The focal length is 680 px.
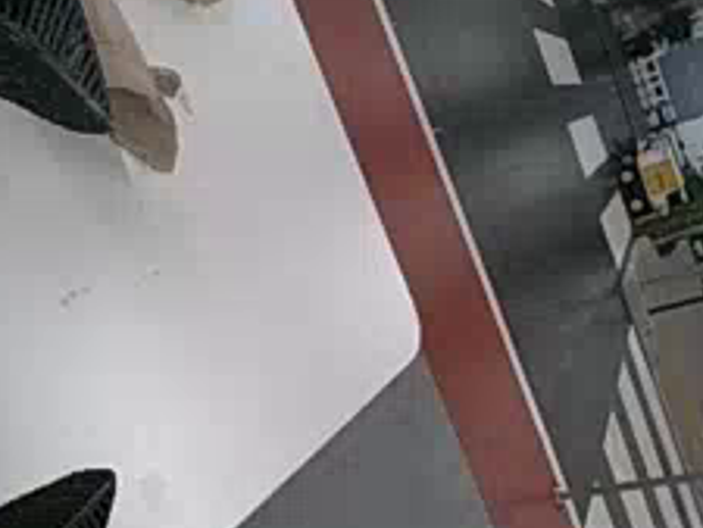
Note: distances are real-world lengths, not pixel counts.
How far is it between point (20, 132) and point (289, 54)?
270 mm

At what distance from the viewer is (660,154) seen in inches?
316.54

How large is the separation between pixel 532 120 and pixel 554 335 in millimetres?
1951

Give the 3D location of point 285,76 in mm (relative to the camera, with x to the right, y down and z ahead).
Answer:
(-49, -143, 531)

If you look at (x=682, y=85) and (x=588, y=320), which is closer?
(x=588, y=320)

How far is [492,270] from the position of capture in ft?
10.883

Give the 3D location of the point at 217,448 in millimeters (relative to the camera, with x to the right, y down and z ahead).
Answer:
(-69, 96, 350)

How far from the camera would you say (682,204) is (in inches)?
319.01

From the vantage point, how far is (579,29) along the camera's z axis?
9.305 metres

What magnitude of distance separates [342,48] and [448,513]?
1.729 meters

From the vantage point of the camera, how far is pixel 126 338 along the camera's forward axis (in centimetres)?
32.7

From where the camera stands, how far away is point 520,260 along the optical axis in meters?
3.790

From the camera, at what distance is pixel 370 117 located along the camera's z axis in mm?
2640

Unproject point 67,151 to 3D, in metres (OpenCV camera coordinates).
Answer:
(-0.136, -0.054, 0.335)

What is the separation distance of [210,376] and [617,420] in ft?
15.602

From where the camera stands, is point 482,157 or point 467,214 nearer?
point 467,214

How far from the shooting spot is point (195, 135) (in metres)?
0.418

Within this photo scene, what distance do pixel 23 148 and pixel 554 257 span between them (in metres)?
4.414

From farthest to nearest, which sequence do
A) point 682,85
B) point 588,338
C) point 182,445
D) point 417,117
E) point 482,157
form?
point 682,85 > point 588,338 > point 482,157 > point 417,117 > point 182,445

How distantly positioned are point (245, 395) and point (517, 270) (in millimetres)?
3416

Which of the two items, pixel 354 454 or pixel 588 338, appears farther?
pixel 588 338

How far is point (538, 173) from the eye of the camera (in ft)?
15.831

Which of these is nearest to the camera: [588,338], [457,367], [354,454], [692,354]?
[354,454]
